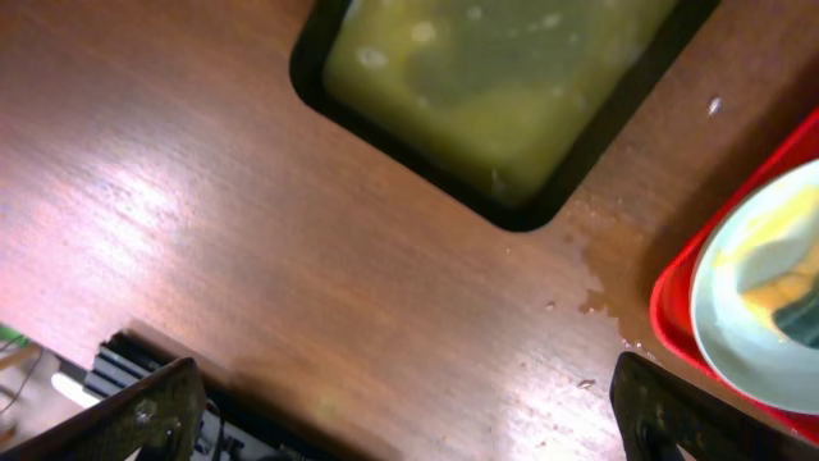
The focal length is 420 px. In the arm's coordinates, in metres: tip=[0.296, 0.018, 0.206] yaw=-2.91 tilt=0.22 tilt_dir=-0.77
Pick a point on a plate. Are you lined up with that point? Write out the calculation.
Plate: pixel (763, 363)
Where the gripper would land: (445, 199)
Gap right in the image ≈ 0.238 m
Gap up in the image ≈ -0.113 m
Image right, in the arm's axes = (cos(yaw), sin(yaw)) = (cos(-2.91), sin(-2.91)) = (-0.973, -0.230)
Image up, in the arm's axes = (-sin(yaw), cos(yaw)) = (0.230, -0.973)
Move = gap right × image right + gap up × image up = 0.238 × (-0.973, -0.230) + (-0.113) × (0.230, -0.973) = (-0.258, 0.055) m
Goal = tip + move = (0.296, 0.018) + (-0.258, 0.055) = (0.038, 0.073) m
Length of the move = √((-0.258)² + 0.055²) = 0.264 m
Lined up (within 0.02 m)? 0.264 ≥ 0.02, so no
